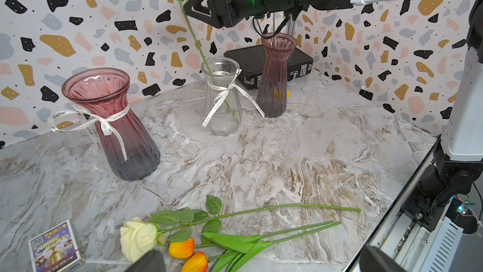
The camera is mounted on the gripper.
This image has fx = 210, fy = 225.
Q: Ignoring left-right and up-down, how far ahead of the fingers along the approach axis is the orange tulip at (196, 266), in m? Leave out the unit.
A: 0.159
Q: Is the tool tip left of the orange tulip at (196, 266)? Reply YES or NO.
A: NO
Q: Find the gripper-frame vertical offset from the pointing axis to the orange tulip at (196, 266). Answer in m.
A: down 0.243
